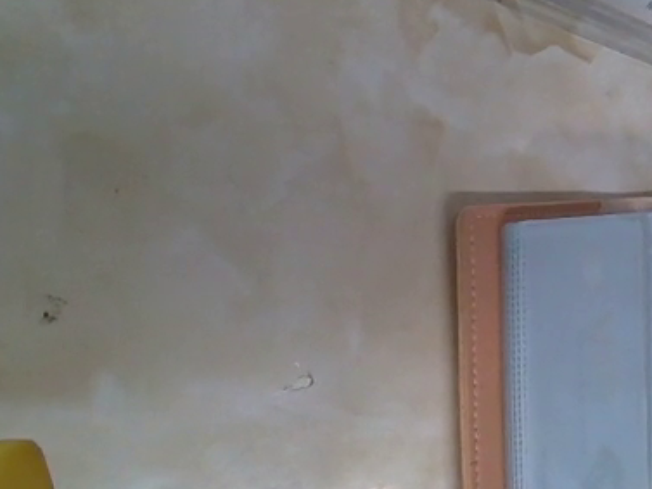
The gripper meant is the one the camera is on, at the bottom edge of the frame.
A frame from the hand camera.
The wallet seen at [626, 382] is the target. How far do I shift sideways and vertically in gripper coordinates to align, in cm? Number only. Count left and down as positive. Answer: (-7.4, 6.2)
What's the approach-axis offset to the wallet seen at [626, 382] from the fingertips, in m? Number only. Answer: 0.099
